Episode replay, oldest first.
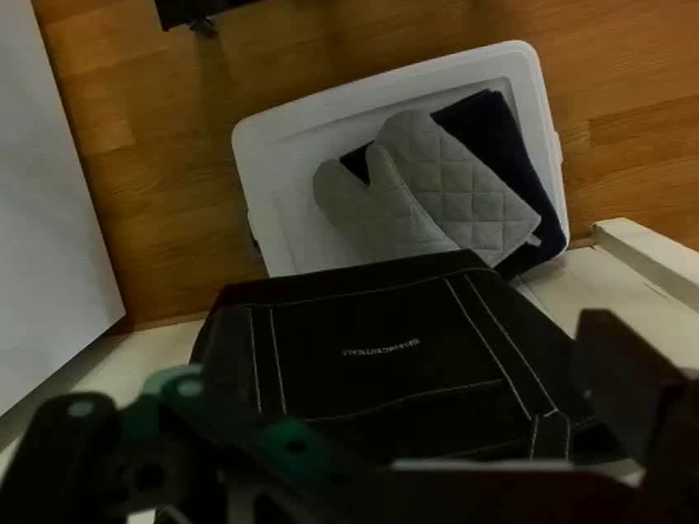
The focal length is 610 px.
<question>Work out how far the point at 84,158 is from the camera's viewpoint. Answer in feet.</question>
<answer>4.5 feet</answer>
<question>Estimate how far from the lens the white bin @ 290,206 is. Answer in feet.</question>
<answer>4.0 feet</answer>
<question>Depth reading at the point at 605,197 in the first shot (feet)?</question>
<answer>4.3 feet</answer>
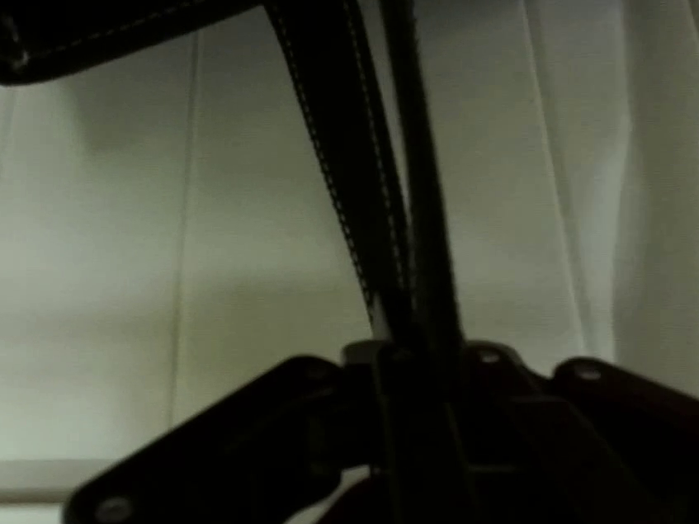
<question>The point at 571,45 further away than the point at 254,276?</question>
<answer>yes</answer>
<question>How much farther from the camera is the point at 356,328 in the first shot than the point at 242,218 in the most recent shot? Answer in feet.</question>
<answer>1.5 feet</answer>
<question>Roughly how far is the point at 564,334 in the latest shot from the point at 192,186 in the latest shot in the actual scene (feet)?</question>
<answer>0.5 feet</answer>
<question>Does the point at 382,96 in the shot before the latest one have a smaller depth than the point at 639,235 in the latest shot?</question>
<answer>no</answer>
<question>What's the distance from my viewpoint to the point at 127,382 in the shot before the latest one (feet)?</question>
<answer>3.9 feet</answer>
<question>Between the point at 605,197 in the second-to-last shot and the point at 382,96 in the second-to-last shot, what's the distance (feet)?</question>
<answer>1.7 feet</answer>
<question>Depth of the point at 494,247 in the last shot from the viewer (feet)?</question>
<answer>0.9 feet</answer>
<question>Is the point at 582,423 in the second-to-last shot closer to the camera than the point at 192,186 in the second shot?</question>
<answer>no</answer>
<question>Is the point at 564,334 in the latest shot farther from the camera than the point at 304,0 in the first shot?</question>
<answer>no</answer>
